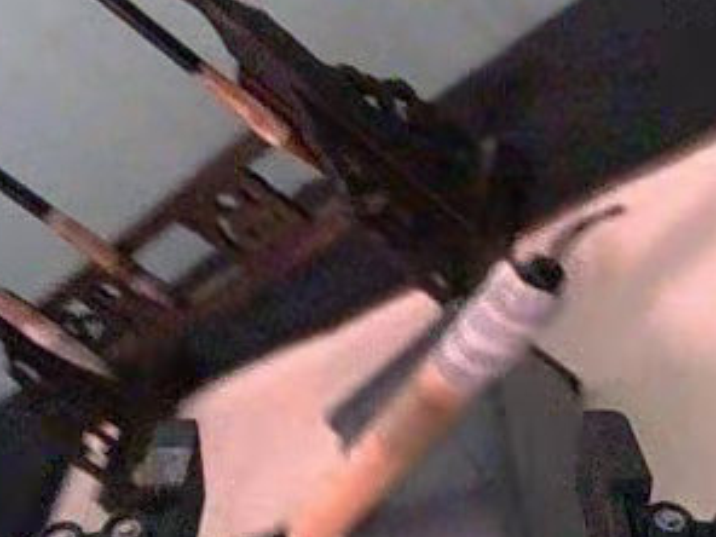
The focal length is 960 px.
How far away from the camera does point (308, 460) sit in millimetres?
400

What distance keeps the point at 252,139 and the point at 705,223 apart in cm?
15.8

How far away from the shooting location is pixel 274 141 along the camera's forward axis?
33.0 centimetres

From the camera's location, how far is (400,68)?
51.9 centimetres

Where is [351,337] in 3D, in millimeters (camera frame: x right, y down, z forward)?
(-3, 29, 429)

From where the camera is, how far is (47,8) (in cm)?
54.6

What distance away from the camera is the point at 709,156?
30.3 cm

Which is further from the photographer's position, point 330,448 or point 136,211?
point 136,211

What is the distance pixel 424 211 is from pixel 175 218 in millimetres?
113

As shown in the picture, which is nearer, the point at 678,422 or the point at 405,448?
the point at 405,448

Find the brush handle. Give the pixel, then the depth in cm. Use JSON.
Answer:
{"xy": [422, 388], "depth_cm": 21.3}

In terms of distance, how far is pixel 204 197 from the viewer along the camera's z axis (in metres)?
0.38

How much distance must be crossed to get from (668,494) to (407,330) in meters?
0.16

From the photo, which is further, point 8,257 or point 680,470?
point 8,257

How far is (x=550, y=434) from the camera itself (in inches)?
10.08

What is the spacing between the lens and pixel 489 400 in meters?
0.25

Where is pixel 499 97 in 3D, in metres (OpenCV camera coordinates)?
(0.069, -0.084, 0.459)

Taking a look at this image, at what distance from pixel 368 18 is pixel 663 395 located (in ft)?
0.97
